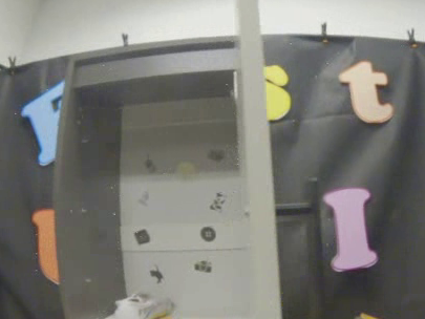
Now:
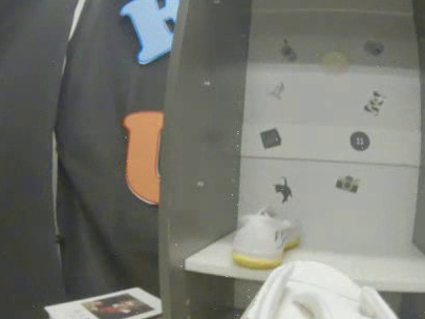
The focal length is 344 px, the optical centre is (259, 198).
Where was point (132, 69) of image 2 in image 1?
[35, 169]
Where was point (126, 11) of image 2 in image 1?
[26, 112]
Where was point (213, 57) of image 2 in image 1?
[88, 185]
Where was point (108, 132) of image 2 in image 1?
[20, 226]
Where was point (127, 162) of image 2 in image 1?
[38, 253]
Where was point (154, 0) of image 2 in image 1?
[49, 103]
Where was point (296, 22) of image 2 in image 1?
[155, 137]
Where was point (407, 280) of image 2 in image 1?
out of view
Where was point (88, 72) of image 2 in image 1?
[0, 170]
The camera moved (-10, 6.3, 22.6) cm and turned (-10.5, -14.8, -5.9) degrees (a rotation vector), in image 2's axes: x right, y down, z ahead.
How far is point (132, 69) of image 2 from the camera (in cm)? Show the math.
In image 1: (35, 169)
Lens distortion: too large to triangulate
Estimated depth ≈ 94.7 cm
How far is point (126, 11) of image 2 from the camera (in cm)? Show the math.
In image 1: (26, 112)
Lens distortion: too large to triangulate
Estimated depth ≈ 95.5 cm
